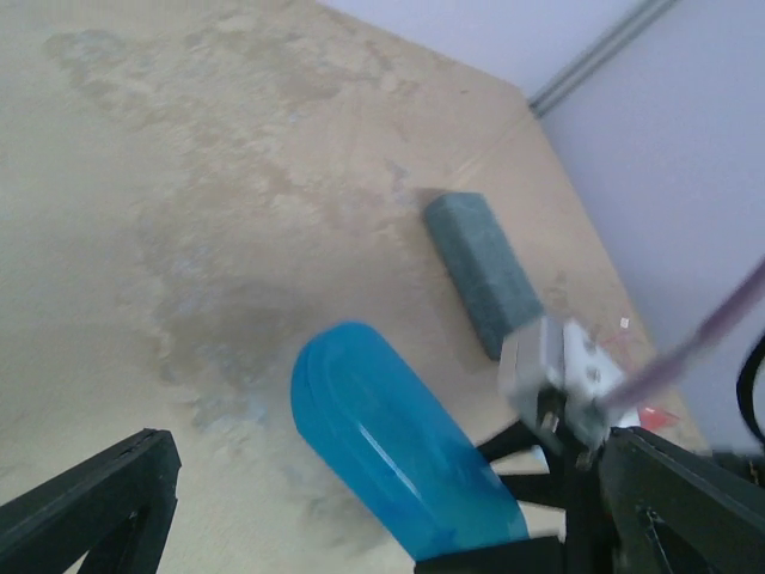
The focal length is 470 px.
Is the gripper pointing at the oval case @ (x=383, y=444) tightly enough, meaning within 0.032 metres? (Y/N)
N
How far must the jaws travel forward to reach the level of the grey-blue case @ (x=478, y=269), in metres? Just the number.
0.308
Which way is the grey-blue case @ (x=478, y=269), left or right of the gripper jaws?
right
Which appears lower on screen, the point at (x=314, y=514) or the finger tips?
the point at (x=314, y=514)
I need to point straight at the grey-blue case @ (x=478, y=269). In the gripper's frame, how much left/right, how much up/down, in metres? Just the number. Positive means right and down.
[0.079, 0.091]
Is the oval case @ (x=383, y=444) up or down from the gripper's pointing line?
down
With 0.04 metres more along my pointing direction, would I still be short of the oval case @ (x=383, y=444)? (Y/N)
Y
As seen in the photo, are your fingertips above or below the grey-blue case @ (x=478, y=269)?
below
